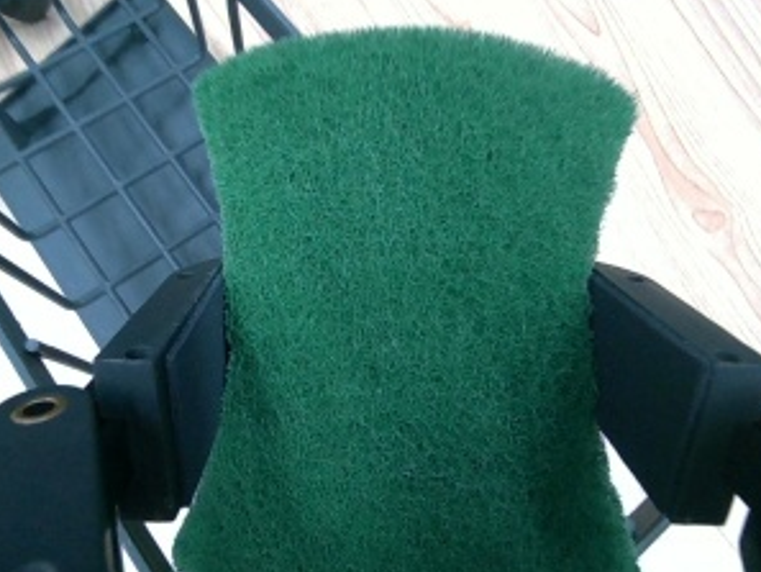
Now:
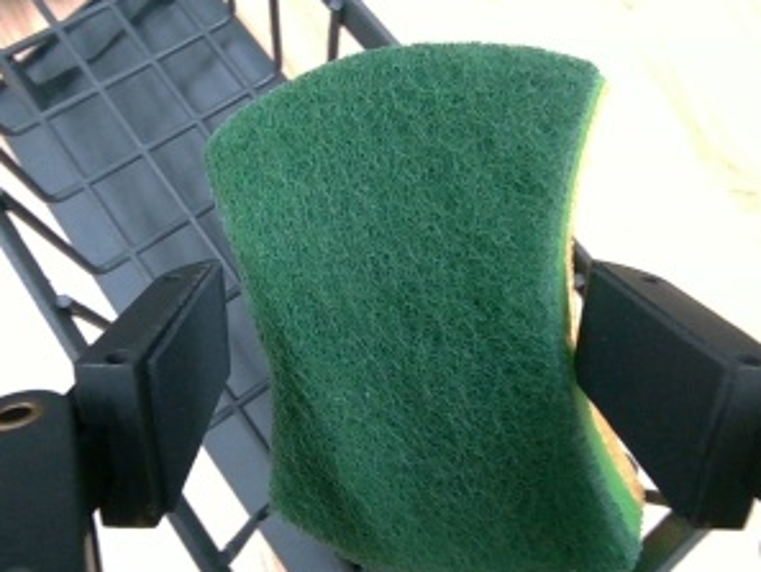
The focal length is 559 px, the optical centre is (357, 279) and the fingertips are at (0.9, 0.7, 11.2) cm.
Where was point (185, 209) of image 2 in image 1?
[159, 243]
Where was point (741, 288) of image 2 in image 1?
[708, 303]
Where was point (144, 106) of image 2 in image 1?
[121, 142]
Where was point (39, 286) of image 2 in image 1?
[8, 331]
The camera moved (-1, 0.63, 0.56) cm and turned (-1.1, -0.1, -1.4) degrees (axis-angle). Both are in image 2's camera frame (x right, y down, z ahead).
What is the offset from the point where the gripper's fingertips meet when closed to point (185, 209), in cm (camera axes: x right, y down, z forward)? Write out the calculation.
Same point in image 1: (159, 243)
Lens distortion: small
Corrected for the turn = (159, 243) rotated by (1.1, 0.1, 1.4) degrees = (161, 227)
Disparity in x = 161 - 185 = -24 px
Pixels from centre = 161 - 357 = -196 px
Depth = (focal length * move right - pixels from centre * move ahead) / disparity = (559 * (-1) - (-196) * 0.56) / (-24) = (-559 - (-109.76)) / (-24) = -449.24 / (-24) = 18.7 cm
Right of the camera = (x - centre x) * depth / focal length = (185 - 357) * 18.7 / 559 = -5.8 cm
Down from the camera = (y - centre y) * depth / focal length = (209 - 279) * 18.7 / 559 = -2.3 cm
Offset = (right, down, depth) - fingertips = (-5.8, -2.3, 18.7) - (0.9, 0.7, 11.2) = (-6.7, -3.0, 7.5) cm
Would the fingertips close on that exact spot? no
